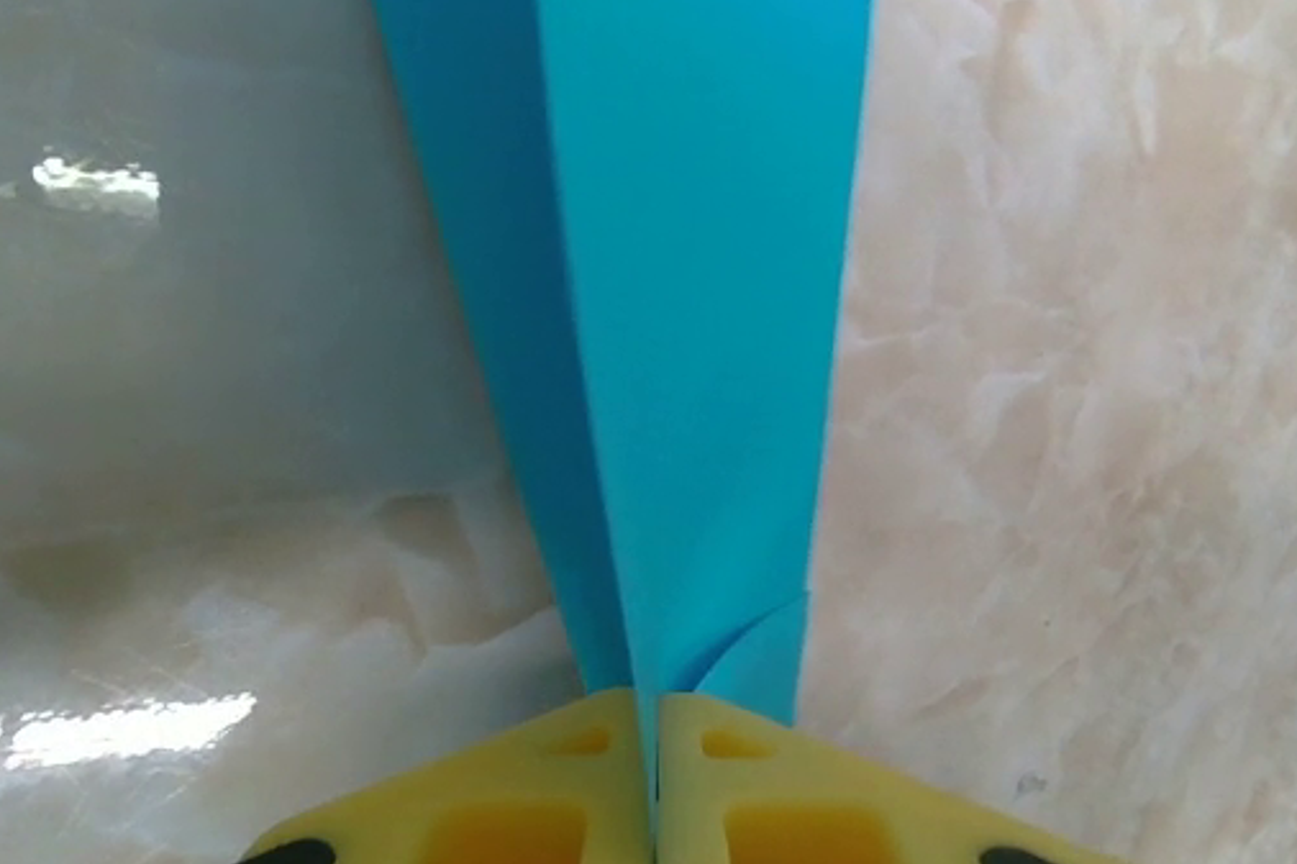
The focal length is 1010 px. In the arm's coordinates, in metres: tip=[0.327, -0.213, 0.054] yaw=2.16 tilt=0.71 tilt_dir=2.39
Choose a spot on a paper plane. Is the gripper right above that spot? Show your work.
Paper plane: pixel (685, 208)
Going straight down, the gripper lands at: (453, 579)
Offset right in the picture ≈ 0.034 m
Offset up in the picture ≈ 0.042 m
Picture right, in the arm's axes = (cos(yaw), sin(yaw)) = (cos(2.16), sin(2.16)) = (-0.556, 0.831)
Picture up, in the arm's axes = (-sin(yaw), cos(yaw)) = (-0.831, -0.556)
Move = offset right * picture right + offset up * picture up = 0.034 * (-0.556, 0.831) + 0.042 * (-0.831, -0.556) = (-0.054, 0.005) m
Goal = tip + move = (0.327, -0.213) + (-0.054, 0.005) = (0.273, -0.208) m
Length of the move = sqrt((-0.054)^2 + 0.005^2) = 0.054 m
Lined up (within 0.02 m)? 0.054 >= 0.02, so no
